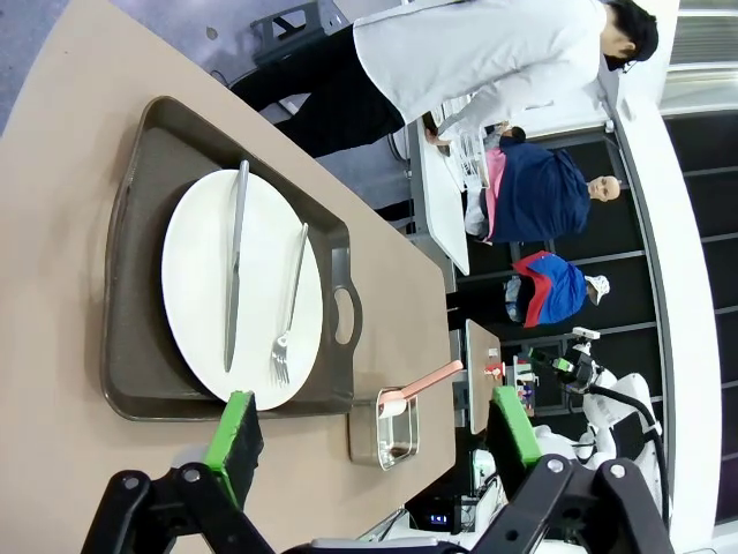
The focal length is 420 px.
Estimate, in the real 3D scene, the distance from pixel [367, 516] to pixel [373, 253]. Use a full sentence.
Measured point to point, pixel [367, 516] and pixel [373, 253] are 0.47 metres apart.

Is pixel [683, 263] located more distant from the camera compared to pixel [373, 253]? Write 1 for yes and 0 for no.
1

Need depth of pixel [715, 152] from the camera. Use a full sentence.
From the look of it, pixel [715, 152] is 3.83 metres from the camera.

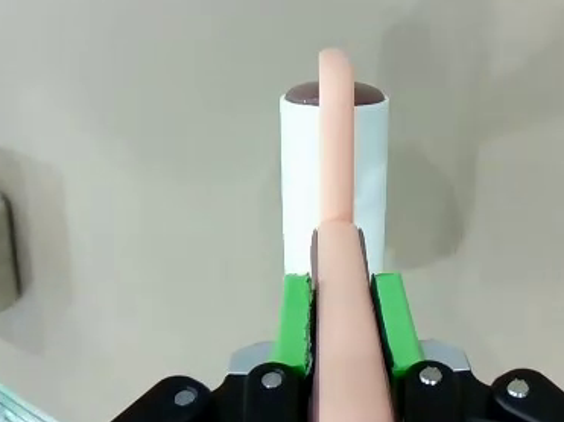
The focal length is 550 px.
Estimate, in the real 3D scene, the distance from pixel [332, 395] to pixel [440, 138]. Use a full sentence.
Measured point to point, pixel [332, 395] and pixel [440, 138] are 0.19 metres apart.

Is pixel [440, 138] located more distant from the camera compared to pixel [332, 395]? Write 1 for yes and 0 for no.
1

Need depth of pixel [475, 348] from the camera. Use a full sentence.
From the look of it, pixel [475, 348] is 0.29 metres from the camera.

